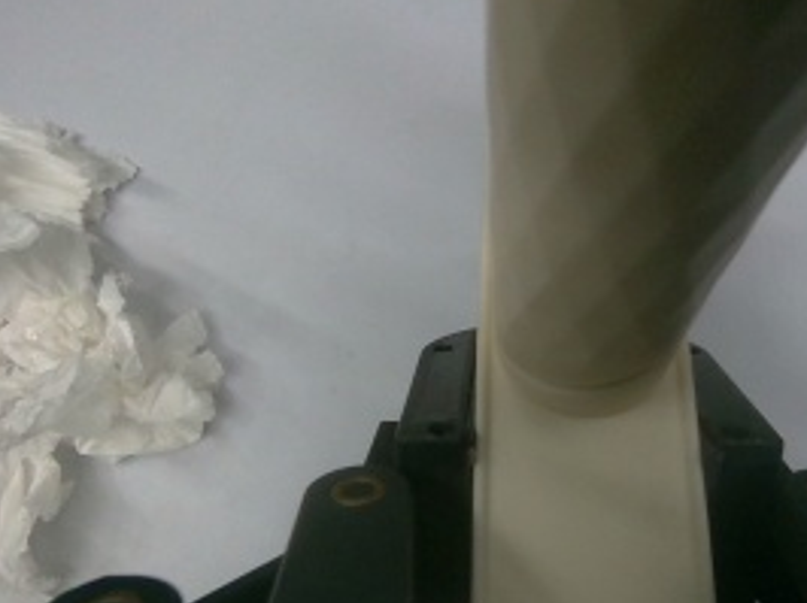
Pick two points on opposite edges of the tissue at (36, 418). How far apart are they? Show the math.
Physical size ≈ 12.8 cm
Edge pixels: (36, 125), (36, 589)
Size in the image = 589 − 125 = 464 px
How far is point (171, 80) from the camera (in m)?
0.224
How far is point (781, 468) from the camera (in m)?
0.078
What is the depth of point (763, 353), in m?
0.177
